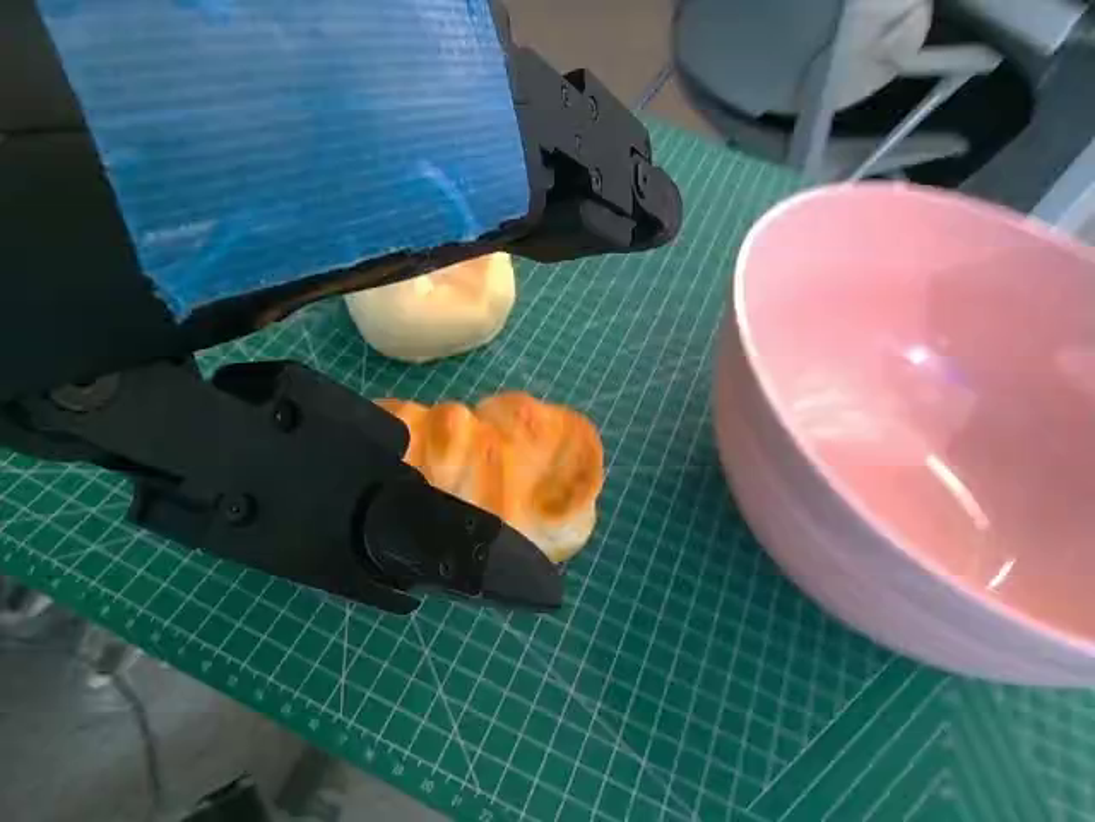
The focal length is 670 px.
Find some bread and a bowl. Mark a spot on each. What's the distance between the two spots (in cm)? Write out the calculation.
Bread: pixel (447, 312), depth ≈ 27.3 cm
Bowl: pixel (907, 358), depth ≈ 28.5 cm
Offset in the image plane ≈ 19.5 cm
Depth offset = 28.5 − 27.3 = 1.2 cm
Total distance = √(offset in the image plane² + depth offset²) = √(19.5² + 1.2²) = 19.5 cm
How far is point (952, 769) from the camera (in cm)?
22.0
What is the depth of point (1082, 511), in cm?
24.3
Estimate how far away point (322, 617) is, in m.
0.22
